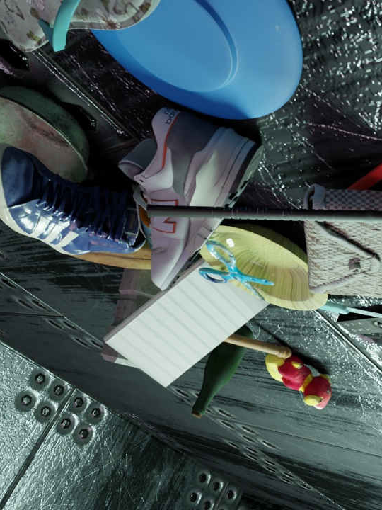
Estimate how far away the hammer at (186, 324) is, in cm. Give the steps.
Edge pixels: (104, 342), (268, 303)
Real size parallel to the image plane ≈ 27.8 cm
Size in the image = √((268 − 104)² + (342 − 303)²) = 169 px
Focal length ≈ 650 px
Distance from the camera = focal length × real size / size in the image = 650 × 27.8 / 169 = 106.9 cm
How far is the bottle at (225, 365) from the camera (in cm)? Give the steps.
Edge pixels: (245, 325), (196, 417)
Real size parallel to the image plane ≈ 18.3 cm
Size in the image = √((245 − 196)² + (417 − 325)²) = 104 px
Distance from the camera = focal length × real size / size in the image = 650 × 18.3 / 104 = 114.4 cm
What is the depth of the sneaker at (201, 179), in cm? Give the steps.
Edge pixels: (256, 142), (153, 282)
Real size parallel to the image plane ≈ 18.9 cm
Size in the image = √((256 − 153)² + (282 − 142)²) = 174 px
Distance from the camera = focal length × real size / size in the image = 650 × 18.9 / 174 = 70.6 cm
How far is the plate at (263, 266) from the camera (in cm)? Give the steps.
Edge pixels: (207, 240), (328, 298)
Real size parallel to the image plane ≈ 17.1 cm
Size in the image = √((328 − 207)² + (298 − 240)²) = 134 px
Distance from the camera = focal length × real size / size in the image = 650 × 17.1 / 134 = 82.9 cm
